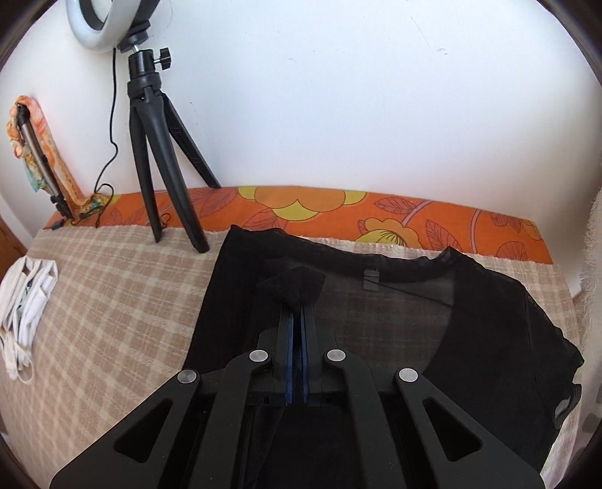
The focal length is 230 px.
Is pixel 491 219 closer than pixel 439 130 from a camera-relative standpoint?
No

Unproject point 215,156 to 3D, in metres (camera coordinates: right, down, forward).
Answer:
(-0.099, -0.112, 0.251)

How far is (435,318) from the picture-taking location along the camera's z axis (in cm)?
15.4

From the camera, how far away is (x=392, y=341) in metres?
0.150

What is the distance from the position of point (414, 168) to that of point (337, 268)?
14.2 centimetres

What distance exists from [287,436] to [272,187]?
25.6 centimetres

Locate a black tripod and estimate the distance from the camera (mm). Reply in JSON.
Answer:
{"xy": [158, 150], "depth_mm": 154}

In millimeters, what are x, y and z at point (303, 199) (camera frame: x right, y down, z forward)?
(7, -57, 260)

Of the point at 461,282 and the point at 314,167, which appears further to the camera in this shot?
the point at 314,167

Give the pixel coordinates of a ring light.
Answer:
[101, 22]

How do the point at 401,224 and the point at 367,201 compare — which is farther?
the point at 367,201

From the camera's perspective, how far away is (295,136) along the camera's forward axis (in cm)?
21.8

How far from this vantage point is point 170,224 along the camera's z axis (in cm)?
25.4

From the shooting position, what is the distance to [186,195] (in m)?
0.188

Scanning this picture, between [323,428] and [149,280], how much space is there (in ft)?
0.672

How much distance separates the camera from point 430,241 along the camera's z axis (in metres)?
0.211

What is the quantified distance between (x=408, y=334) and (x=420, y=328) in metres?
0.012

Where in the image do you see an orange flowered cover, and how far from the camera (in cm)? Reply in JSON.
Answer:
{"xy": [376, 218], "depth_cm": 23.5}

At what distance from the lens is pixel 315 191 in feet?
0.876

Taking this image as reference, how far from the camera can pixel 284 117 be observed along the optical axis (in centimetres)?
20.2
